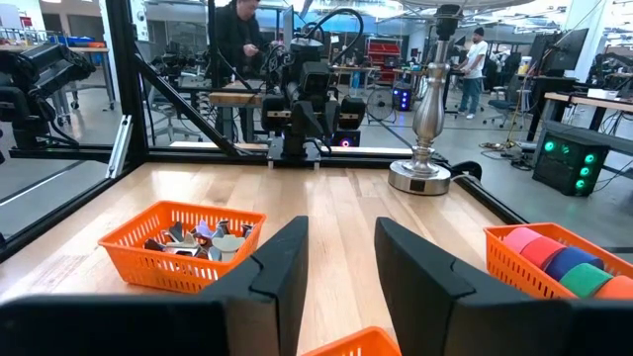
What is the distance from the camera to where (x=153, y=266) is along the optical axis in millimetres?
333

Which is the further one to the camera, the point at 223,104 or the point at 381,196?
the point at 223,104

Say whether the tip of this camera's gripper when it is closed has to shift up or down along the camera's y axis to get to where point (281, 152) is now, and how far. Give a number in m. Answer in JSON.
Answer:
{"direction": "up", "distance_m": 0.080}

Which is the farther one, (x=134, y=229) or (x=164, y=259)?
(x=134, y=229)

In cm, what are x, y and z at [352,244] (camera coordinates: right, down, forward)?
(5.3, 9.5, 46.3)

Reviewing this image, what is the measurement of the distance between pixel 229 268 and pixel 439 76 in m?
0.52

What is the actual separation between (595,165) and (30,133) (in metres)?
3.86

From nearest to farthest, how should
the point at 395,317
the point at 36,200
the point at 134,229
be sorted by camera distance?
the point at 395,317 → the point at 134,229 → the point at 36,200

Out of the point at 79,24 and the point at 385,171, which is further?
the point at 79,24

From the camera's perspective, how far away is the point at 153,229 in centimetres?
40.7

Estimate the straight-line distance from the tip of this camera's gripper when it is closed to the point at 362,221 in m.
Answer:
0.43

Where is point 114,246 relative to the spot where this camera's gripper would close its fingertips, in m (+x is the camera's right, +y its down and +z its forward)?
(-0.220, 0.053, 0.222)

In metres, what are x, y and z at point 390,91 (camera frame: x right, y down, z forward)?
(1.050, -1.227, 4.547)

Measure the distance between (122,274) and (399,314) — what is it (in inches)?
14.23

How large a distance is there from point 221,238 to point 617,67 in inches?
182.72

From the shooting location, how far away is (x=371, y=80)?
438.7 cm

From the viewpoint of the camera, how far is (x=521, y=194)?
294.7 cm

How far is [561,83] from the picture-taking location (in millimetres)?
3402

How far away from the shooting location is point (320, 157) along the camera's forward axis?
78.1 centimetres

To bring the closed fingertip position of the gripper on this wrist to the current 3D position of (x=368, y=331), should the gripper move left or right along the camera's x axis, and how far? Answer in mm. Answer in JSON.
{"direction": "right", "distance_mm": 30}

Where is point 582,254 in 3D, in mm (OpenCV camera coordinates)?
(288, 83, 345)

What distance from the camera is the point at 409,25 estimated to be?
173.17 inches

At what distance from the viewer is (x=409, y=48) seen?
4481 millimetres

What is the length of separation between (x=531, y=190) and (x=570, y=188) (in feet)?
1.05

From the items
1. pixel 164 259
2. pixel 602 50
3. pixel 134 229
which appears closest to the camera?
pixel 164 259

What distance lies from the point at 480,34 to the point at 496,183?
2014mm

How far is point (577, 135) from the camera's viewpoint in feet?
9.75
